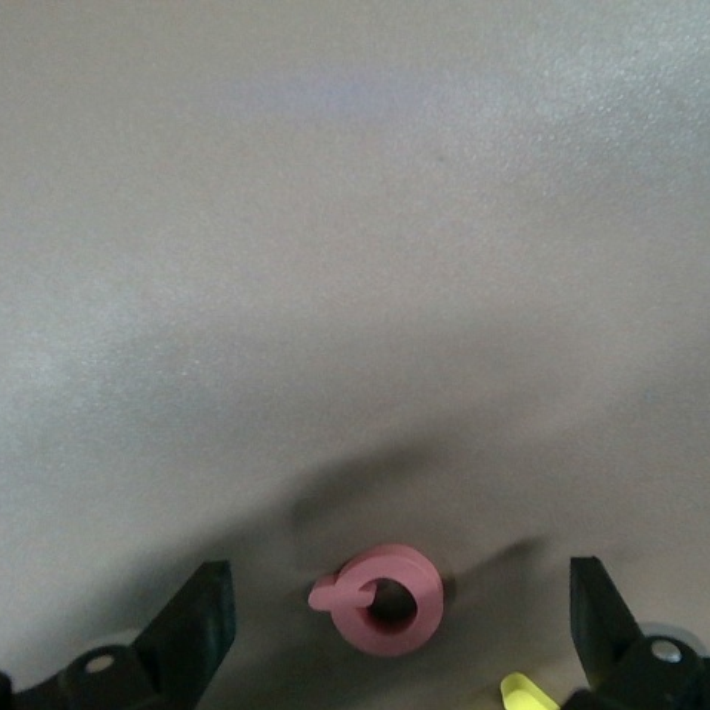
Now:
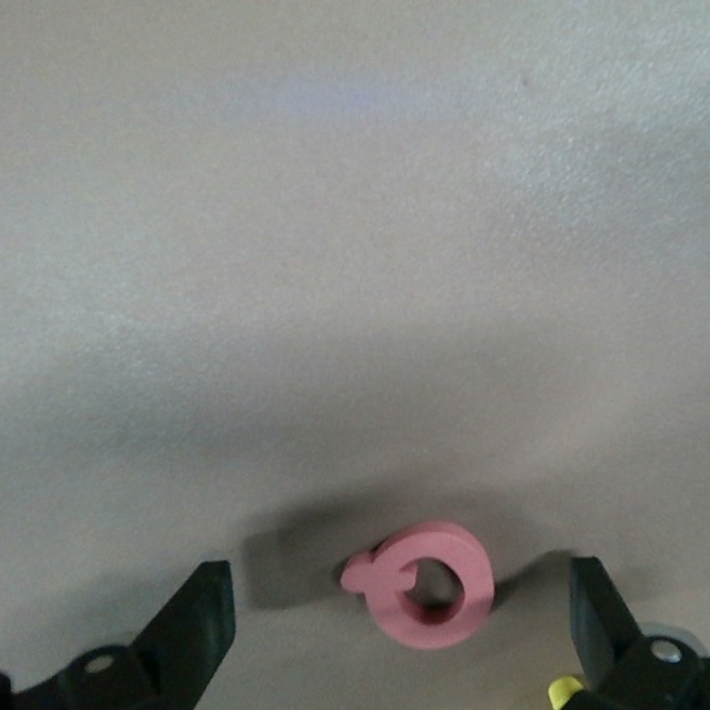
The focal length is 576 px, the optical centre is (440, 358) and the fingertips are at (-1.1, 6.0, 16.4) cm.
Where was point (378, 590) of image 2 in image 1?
[341, 608]
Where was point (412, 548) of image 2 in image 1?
[370, 569]
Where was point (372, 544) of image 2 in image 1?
[336, 567]
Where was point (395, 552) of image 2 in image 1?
[354, 573]
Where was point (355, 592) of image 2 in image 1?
[321, 610]
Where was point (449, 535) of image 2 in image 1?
[404, 558]
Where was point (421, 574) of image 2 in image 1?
[379, 591]
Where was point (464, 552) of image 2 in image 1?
[417, 573]
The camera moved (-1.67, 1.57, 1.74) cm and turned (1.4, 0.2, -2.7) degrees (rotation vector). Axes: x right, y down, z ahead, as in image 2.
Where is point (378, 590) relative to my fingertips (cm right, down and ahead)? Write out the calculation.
In image 1: (341, 608)
Lens distortion: small
With the camera's turn undone = (341, 608) rotated by (-1.4, -0.2, 2.7) degrees = (326, 620)
Disparity in x = 326 - 378 = -52 px
Pixels from centre = 326 - 440 = -114 px
Depth = (focal length * move right - pixels from centre * move ahead) / disparity = (576 * (-1.67) - (-114) * 1.74) / (-52) = (-961.92 - (-198.36)) / (-52) = -763.56 / (-52) = 14.7 cm
Right of the camera = (x - centre x) * depth / focal length = (378 - 440) * 14.7 / 576 = -1.6 cm
Down from the camera = (y - centre y) * depth / focal length = (590 - 358) * 14.7 / 576 = 5.9 cm
From the fingertips = (right, down, depth) - fingertips = (-1.6, 5.9, 14.7) - (-1.1, 6.0, 16.4) = (-0.5, -0.1, -1.7) cm
Would closing now pinch that exact spot? yes
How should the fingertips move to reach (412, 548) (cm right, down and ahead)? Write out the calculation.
In image 1: (370, 569)
Lens distortion: small
With the camera's turn undone = (370, 569) rotated by (-1.4, -0.2, 2.7) degrees = (357, 582)
Disparity in x = 357 - 412 = -55 px
Pixels from centre = 357 - 440 = -83 px
Depth = (focal length * move right - pixels from centre * move ahead) / disparity = (576 * (-1.67) - (-83) * 1.74) / (-55) = (-961.92 - (-144.42)) / (-55) = -817.5 / (-55) = 14.9 cm
Right of the camera = (x - centre x) * depth / focal length = (412 - 440) * 14.9 / 576 = -0.7 cm
Down from the camera = (y - centre y) * depth / focal length = (548 - 358) * 14.9 / 576 = 4.9 cm
From the fingertips = (right, down, depth) - fingertips = (-0.7, 4.9, 14.9) - (-1.1, 6.0, 16.4) = (0.4, -1.1, -1.5) cm
Would closing now pinch that exact spot? maybe
